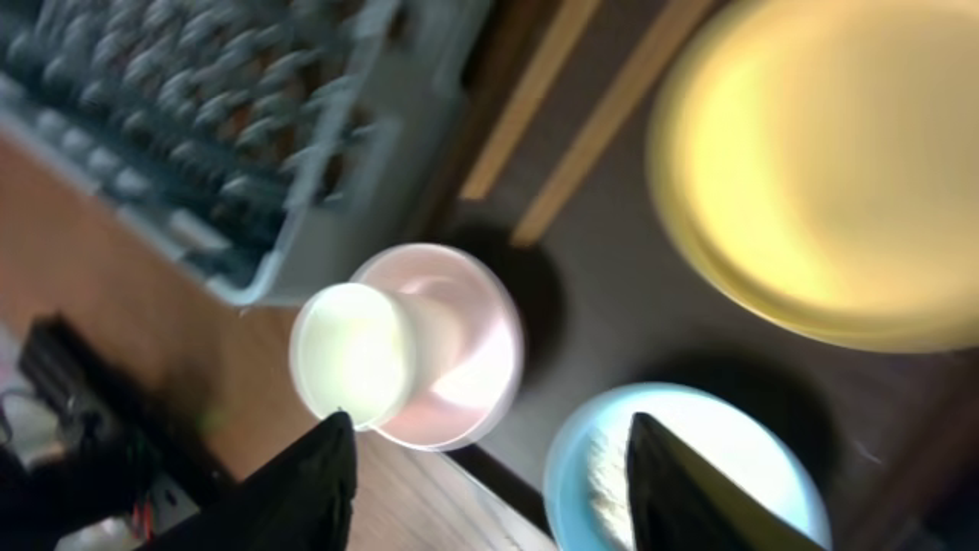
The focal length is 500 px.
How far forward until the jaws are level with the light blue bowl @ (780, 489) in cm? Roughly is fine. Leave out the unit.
9
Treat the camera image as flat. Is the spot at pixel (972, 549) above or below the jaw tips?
Below
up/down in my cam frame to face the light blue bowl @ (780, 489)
down
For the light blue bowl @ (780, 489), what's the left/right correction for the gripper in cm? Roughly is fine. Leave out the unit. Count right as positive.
14
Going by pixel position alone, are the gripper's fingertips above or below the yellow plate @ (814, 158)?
Below
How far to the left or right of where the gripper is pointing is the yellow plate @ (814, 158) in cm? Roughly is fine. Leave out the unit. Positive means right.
17
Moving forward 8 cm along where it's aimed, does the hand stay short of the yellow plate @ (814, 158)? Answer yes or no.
Yes
